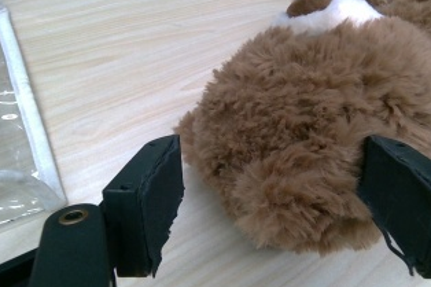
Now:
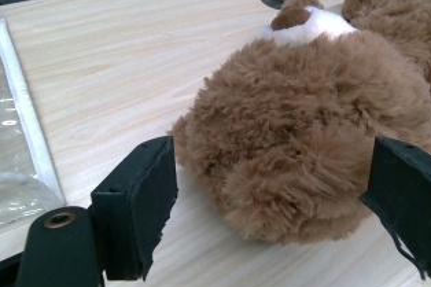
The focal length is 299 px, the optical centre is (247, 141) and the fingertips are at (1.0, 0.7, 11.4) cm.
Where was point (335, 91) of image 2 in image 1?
[361, 84]
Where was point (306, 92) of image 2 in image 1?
[328, 86]
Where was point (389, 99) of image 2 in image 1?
[424, 94]
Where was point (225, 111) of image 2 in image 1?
[236, 107]
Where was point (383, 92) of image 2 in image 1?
[417, 86]
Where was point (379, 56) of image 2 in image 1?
[411, 45]
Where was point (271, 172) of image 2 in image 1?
[289, 170]
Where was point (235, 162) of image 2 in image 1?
[247, 163]
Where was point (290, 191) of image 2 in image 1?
[313, 190]
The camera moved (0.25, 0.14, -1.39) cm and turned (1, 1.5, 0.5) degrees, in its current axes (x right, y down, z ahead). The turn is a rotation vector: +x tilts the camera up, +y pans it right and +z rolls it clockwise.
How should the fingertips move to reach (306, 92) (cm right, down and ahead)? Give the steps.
Match in image 1: (328, 86)
Lens distortion: small
Without the rotation = (328, 86) rotated by (-1, -1.5, -0.5) degrees = (319, 91)
Parallax in x = 319 - 306 = 13 px
Pixels from centre = 319 - 247 = 72 px
Depth = (focal length * move right - pixels from centre * move ahead) / parallax = (299 * 0.25 - 72 * (-1.39)) / 13 = (74.75 - (-100.08)) / 13 = 174.83 / 13 = 13.4 cm
Right of the camera = (x - centre x) * depth / focal length = (306 - 247) * 13.4 / 299 = 2.6 cm
Down from the camera = (y - centre y) * depth / focal length = (92 - 141) * 13.4 / 299 = -2.2 cm
Offset = (right, down, depth) - fingertips = (2.6, -2.2, 13.4) - (1.0, 0.7, 11.4) = (1.6, -2.9, 2.0) cm
Would closing now pinch that exact spot? no
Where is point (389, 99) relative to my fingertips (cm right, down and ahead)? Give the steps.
Match in image 1: (424, 94)
Lens distortion: small
Without the rotation = (424, 94) rotated by (-1, -1.5, -0.5) degrees = (413, 99)
Parallax in x = 413 - 389 = 24 px
Pixels from centre = 413 - 247 = 166 px
Depth = (focal length * move right - pixels from centre * move ahead) / parallax = (299 * 0.25 - 166 * (-1.39)) / 24 = (74.75 - (-230.74)) / 24 = 305.49 / 24 = 12.7 cm
Right of the camera = (x - centre x) * depth / focal length = (389 - 247) * 12.7 / 299 = 6.0 cm
Down from the camera = (y - centre y) * depth / focal length = (99 - 141) * 12.7 / 299 = -1.8 cm
Offset = (right, down, depth) - fingertips = (6.0, -1.8, 12.7) - (1.0, 0.7, 11.4) = (5.0, -2.5, 1.3) cm
Would closing now pinch that exact spot? no
